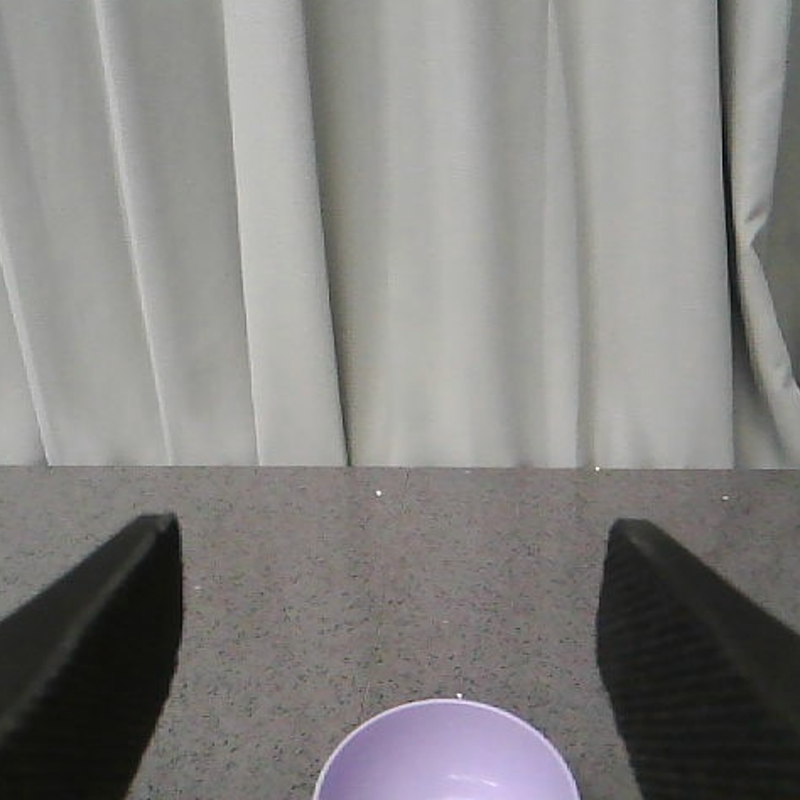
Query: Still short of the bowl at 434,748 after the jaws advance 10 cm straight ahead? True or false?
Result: True
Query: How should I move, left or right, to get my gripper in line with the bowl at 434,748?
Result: Right, as far as I can tell.
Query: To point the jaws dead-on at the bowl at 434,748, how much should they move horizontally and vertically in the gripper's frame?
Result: Go 2.3 cm to the right and 31.0 cm down.
